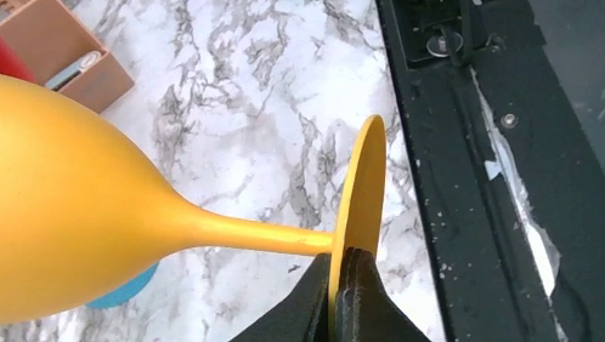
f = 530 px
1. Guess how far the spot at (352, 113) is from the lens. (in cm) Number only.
43.4
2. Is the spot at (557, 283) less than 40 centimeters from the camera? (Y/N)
Y
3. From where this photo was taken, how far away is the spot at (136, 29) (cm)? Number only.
60.5
